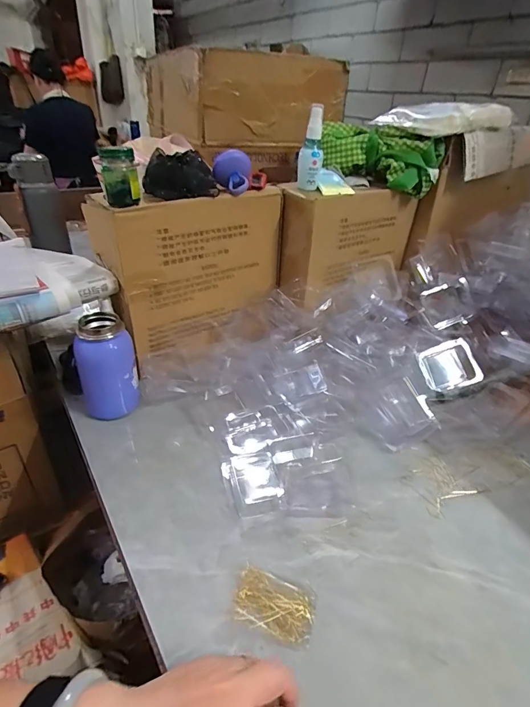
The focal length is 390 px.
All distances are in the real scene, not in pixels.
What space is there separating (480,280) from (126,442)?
692 mm

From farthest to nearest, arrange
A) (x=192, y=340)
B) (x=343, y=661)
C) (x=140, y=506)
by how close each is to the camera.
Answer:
(x=192, y=340) → (x=140, y=506) → (x=343, y=661)

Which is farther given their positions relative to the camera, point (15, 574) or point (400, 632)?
point (15, 574)

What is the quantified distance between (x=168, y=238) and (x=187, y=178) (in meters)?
0.093

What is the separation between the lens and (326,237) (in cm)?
66.3

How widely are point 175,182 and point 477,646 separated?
641mm

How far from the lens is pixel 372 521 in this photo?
0.449 meters

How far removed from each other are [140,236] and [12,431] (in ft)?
1.284

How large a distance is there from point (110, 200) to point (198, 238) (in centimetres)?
12.9

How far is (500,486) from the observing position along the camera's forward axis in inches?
19.77

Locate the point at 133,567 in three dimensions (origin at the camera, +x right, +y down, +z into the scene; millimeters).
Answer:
(-131, 213, 390)

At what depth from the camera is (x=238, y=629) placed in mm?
347

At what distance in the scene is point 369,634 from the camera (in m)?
0.353

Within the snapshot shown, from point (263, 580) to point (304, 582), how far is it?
42 millimetres

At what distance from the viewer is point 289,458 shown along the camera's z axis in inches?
20.07

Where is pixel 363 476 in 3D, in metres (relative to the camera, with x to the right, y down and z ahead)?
(0.127, 0.159, 0.507)

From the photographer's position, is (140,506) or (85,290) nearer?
(140,506)

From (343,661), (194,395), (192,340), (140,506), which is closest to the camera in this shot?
(343,661)

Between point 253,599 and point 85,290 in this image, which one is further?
point 85,290

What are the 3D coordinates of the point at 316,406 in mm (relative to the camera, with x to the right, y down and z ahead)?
(76, 79, 583)

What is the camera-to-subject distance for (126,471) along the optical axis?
0.492 m

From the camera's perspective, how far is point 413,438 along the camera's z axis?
0.550 m

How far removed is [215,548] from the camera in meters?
0.411
